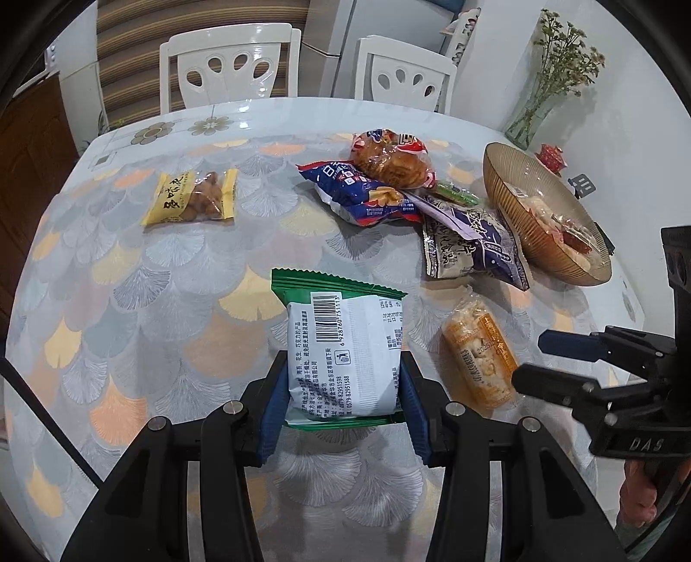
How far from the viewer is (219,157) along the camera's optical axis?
264 mm

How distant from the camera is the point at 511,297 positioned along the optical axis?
0.247 m

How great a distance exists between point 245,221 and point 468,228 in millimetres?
204

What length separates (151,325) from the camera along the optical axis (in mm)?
159

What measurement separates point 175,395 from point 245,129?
0.376 meters

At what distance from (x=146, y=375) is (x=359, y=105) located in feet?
1.945

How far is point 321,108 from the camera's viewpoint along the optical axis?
0.426m

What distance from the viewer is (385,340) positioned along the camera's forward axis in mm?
113

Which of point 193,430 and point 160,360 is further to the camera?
point 160,360

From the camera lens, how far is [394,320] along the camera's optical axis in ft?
0.388

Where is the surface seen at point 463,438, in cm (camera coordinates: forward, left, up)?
(6.2, -3.5, -4.3)

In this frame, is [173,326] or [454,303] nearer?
[173,326]

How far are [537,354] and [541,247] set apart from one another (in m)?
0.116

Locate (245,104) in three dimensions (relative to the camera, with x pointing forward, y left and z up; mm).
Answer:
(397, 190, 359)

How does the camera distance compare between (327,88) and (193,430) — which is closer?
(193,430)

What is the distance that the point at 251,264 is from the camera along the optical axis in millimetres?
205

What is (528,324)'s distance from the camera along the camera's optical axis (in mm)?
233

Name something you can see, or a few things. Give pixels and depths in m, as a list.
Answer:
- green-white packet (341, 346): 0.110 m
